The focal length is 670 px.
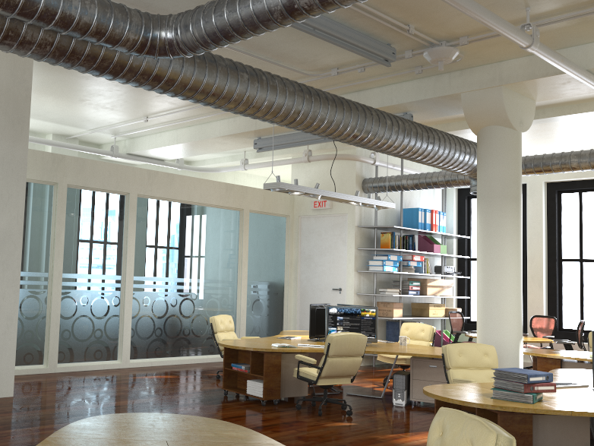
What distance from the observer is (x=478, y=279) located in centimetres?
941

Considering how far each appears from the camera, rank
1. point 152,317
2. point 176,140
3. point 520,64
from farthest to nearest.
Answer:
point 176,140 → point 152,317 → point 520,64

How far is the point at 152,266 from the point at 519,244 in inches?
234

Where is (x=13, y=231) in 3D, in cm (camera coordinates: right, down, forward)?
(-357, 11, 807)

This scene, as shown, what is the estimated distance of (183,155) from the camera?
45.6 feet

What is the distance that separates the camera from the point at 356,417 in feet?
28.1

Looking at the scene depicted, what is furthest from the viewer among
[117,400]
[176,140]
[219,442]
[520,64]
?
[176,140]

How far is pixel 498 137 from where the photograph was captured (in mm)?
9344

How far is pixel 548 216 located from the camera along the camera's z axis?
623 inches

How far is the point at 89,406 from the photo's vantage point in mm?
7833

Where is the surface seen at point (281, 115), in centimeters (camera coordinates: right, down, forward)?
(-17, -115, 735)

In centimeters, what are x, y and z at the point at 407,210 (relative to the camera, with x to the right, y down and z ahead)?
(227, -26, 1513)

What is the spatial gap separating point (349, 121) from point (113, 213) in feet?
16.2

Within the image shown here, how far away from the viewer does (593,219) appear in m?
21.3

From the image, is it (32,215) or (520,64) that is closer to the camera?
(520,64)

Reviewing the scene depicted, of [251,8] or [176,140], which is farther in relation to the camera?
[176,140]

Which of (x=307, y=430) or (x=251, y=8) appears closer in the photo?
(x=251, y=8)

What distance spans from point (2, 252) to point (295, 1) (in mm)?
5335

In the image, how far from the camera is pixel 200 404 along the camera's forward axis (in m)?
8.54

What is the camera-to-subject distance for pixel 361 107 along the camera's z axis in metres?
8.43

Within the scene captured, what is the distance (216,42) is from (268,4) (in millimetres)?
625

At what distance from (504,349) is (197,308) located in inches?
224

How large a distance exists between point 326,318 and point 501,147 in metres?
3.22
